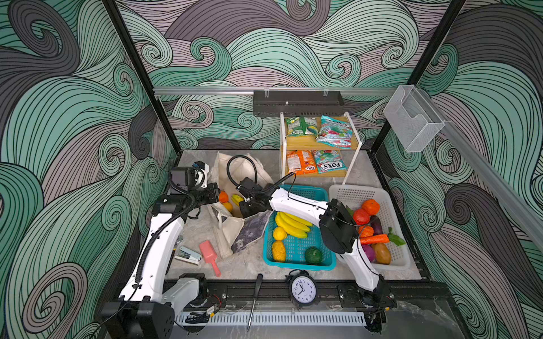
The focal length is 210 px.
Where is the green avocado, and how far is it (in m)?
(313, 256), 0.791 m
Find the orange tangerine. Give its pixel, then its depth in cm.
(371, 207), 92.5 cm
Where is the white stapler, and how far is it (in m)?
(189, 256), 0.818 m
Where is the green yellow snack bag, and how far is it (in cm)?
(299, 125), 79.8 cm
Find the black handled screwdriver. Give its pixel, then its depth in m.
(260, 276), 0.780 m
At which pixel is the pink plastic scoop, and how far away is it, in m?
(209, 253), 0.830 m
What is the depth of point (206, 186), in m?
0.678
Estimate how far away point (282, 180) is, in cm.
59.2
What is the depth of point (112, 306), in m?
0.367
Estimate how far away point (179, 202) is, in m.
0.510
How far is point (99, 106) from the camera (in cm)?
69.0
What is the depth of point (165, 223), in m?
0.472
